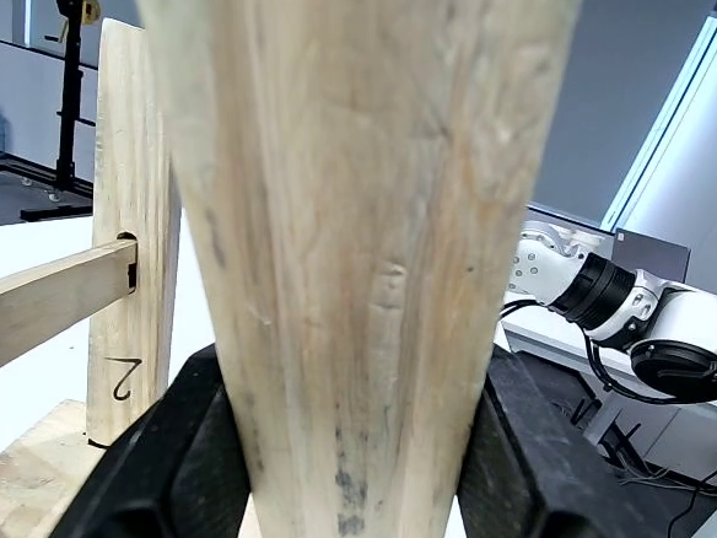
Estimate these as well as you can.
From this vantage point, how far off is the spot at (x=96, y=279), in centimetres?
About 16.1 cm.

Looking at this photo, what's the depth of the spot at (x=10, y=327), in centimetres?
About 12.1 cm.

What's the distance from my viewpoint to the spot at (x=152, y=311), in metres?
About 0.195 m.

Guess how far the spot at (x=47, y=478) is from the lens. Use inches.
About 8.0 in.

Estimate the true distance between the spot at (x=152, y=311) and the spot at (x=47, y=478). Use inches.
About 4.7 in.

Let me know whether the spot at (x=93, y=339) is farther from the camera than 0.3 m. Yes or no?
No.

